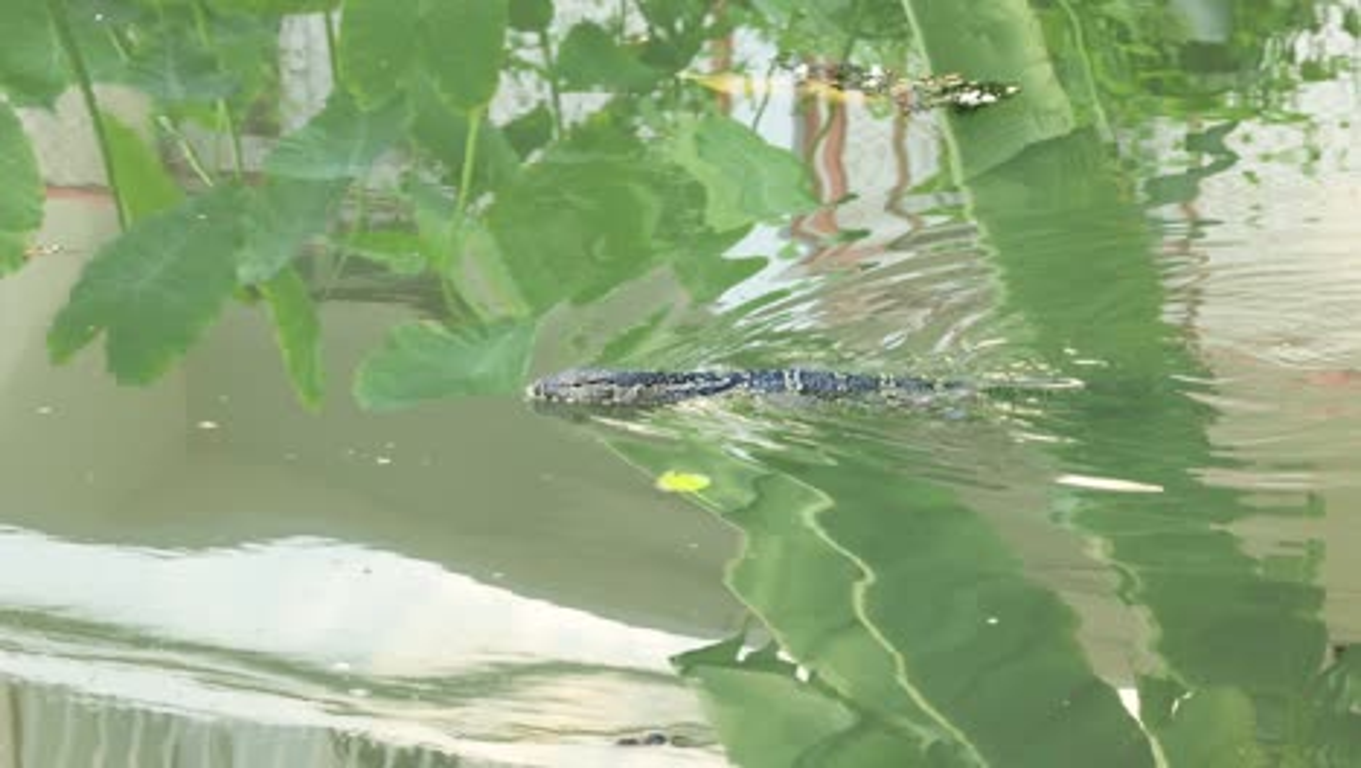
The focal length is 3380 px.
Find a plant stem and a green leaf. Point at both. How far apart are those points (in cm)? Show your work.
Plant stem: pixel (466, 167), depth ≈ 347.5 cm
Green leaf: pixel (155, 289), depth ≈ 343.2 cm
Offset in the image plane ≈ 33.7 cm
Depth offset = 347.5 − 343.2 = 4.3 cm
Straight-line distance = √(offset in the image plane² + depth offset²) = √(33.7² + 4.3²) = 34.0 cm
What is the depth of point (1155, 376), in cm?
415.7
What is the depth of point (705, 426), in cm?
395.6
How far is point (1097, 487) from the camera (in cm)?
372.3
